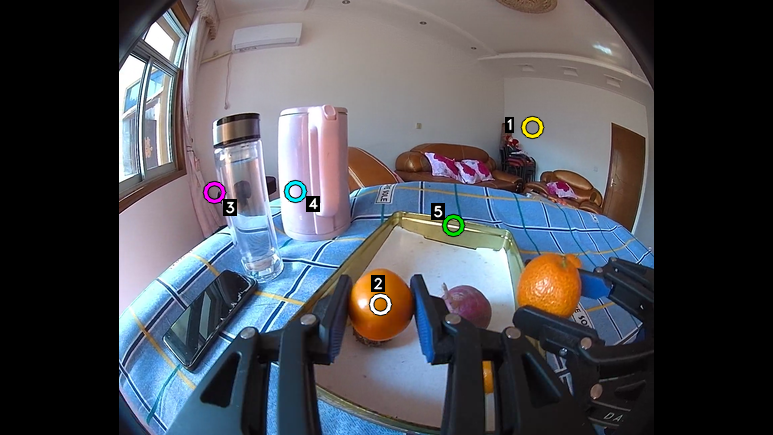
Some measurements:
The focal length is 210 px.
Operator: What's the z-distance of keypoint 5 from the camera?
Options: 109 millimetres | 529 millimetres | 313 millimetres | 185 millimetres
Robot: 313 millimetres
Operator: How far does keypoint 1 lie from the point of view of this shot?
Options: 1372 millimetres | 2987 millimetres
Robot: 2987 millimetres
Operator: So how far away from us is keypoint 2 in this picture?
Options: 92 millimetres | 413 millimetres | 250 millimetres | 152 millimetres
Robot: 92 millimetres
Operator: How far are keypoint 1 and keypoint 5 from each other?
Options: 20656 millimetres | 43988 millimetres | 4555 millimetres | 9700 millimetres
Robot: 4555 millimetres
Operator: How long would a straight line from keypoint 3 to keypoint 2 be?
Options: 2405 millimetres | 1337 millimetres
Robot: 2405 millimetres
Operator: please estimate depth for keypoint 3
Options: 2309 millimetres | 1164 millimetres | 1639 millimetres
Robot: 1639 millimetres
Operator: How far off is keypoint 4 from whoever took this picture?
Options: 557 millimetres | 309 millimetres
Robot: 309 millimetres
